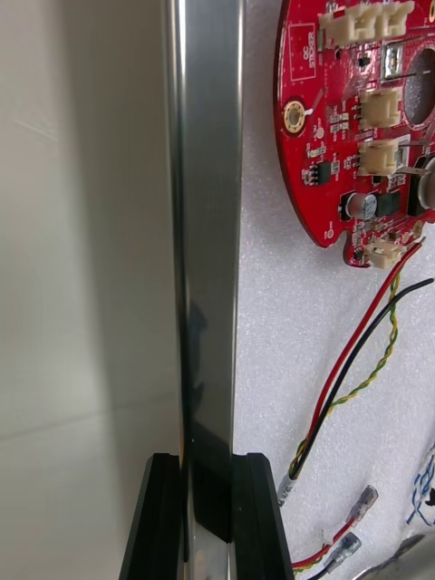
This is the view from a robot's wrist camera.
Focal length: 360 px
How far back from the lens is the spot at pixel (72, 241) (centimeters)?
9.3 centimeters
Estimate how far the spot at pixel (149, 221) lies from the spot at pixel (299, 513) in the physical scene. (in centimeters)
18.6 centimeters
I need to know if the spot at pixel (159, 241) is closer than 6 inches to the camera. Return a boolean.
true
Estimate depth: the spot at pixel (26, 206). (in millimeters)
87 millimeters
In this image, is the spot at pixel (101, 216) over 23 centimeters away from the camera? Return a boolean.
false
